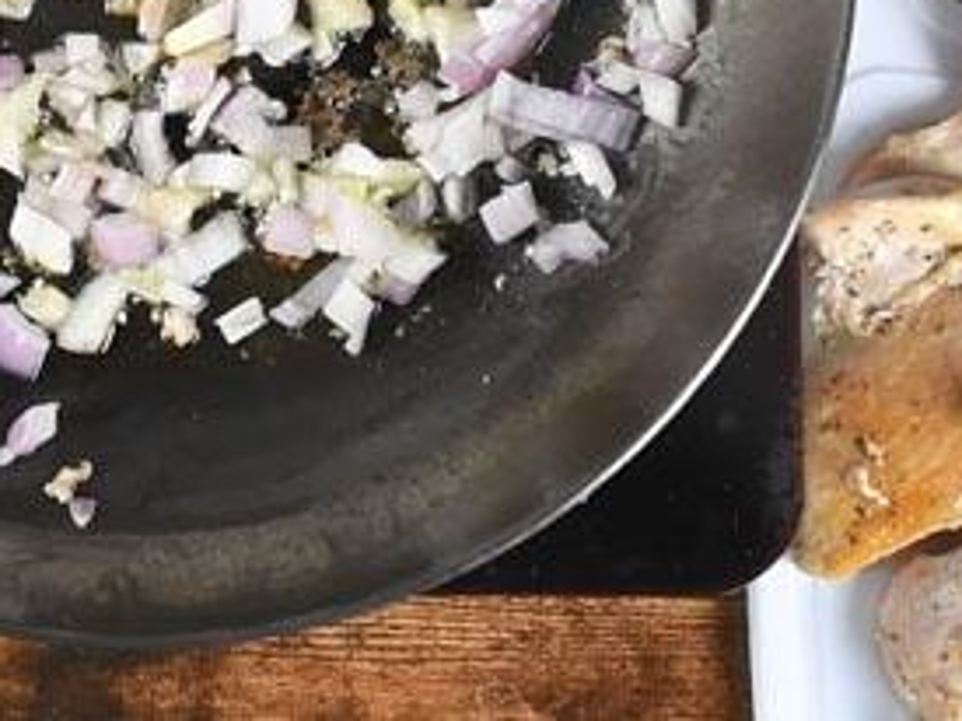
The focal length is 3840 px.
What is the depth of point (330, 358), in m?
0.855
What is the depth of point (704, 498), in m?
0.855
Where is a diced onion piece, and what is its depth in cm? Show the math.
Pixel: (564, 113)
Opposite edges: (494, 99), (638, 131)
Span in pixels = sqrt((638 - 494)^2 + (131 - 99)^2) = 148 px
True span ≈ 3.3 cm
Depth = focal length * true span / span in pixels = 3840 * 3.3 / 148 = 85.6 cm
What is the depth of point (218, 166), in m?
0.850
